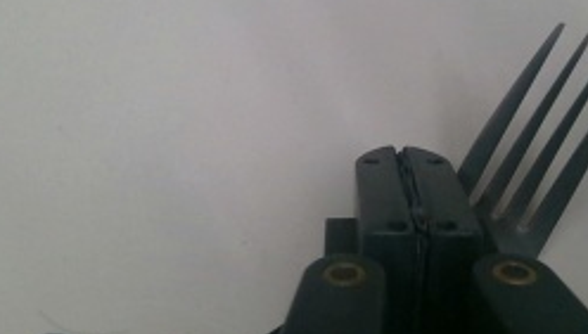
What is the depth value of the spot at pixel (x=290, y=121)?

Maybe 12 cm.

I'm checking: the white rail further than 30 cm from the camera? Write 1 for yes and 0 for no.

This photo doesn't show any white rail.

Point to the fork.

(x=553, y=143)

